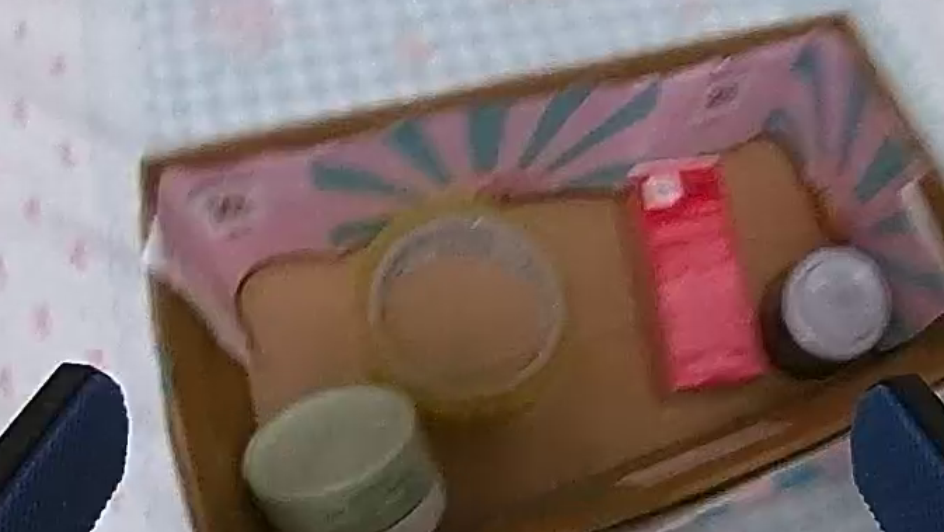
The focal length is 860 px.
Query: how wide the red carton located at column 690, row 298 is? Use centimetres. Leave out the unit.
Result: 4.4
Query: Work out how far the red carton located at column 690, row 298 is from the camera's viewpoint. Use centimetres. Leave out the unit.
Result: 37.5
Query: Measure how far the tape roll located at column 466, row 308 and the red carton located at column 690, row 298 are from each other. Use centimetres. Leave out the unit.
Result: 10.2
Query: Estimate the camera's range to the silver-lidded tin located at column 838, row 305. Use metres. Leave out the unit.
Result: 0.373
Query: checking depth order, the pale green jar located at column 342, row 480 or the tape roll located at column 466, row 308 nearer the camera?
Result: pale green jar
